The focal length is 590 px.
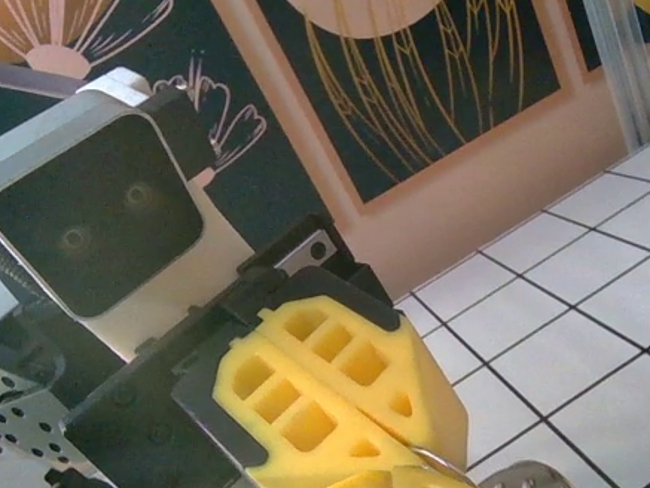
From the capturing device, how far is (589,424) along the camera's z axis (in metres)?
0.408

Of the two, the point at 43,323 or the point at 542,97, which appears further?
the point at 542,97

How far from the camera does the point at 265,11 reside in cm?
67.1

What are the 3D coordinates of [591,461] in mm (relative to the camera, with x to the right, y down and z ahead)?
(185, 151, 382)

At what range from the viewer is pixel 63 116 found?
0.144m

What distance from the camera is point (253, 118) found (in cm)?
69.4

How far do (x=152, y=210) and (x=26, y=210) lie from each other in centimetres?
2.9

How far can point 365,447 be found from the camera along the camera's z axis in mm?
119

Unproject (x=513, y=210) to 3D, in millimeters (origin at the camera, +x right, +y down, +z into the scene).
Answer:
(257, -46, 782)

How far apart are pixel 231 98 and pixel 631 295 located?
0.469 metres

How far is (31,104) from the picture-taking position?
0.646 meters

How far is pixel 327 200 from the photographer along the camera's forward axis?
0.731 metres

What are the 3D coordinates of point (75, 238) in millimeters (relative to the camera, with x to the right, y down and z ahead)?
(-57, -1, 141)

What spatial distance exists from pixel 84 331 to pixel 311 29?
51.1cm

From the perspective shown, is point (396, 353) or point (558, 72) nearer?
point (396, 353)

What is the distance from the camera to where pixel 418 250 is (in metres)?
0.765

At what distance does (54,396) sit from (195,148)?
0.151 metres

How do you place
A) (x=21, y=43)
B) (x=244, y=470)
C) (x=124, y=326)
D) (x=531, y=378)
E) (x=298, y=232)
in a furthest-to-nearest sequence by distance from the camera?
1. (x=21, y=43)
2. (x=531, y=378)
3. (x=298, y=232)
4. (x=124, y=326)
5. (x=244, y=470)

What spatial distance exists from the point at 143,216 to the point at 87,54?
0.566 m

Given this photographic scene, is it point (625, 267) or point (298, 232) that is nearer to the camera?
point (298, 232)

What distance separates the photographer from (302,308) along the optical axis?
6.00 inches

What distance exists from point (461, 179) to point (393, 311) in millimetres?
647

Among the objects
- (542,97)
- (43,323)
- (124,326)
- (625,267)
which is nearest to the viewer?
(124,326)
